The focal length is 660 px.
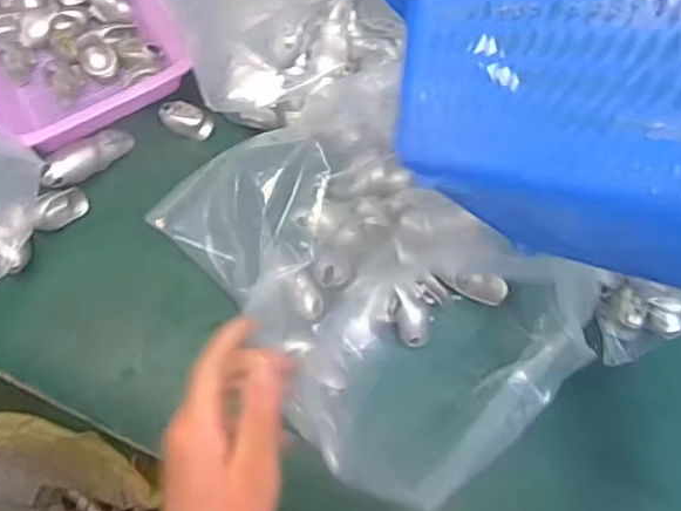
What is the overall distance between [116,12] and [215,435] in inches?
23.21

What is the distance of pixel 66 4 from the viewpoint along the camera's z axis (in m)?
0.726

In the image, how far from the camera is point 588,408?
67.2cm

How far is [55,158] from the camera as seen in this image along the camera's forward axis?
66.9 cm

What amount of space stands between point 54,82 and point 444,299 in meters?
0.492

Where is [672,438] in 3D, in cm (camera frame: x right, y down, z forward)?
(31.1, 16.7, 65.8)

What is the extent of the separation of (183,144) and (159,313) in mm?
188

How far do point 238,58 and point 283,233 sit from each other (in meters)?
0.246

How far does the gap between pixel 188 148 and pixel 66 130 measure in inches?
5.04

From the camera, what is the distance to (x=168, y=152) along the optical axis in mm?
720

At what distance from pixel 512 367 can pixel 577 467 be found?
0.380 ft

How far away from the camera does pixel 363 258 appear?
0.610 metres

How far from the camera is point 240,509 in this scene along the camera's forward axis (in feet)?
0.984

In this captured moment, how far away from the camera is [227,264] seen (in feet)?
2.030

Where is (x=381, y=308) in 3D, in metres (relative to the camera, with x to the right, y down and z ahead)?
(0.037, 0.045, 0.626)

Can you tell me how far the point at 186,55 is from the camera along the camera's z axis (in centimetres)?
69.0

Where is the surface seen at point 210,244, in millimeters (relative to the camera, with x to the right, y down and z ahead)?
(-121, -14, 613)

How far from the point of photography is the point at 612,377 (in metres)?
0.678
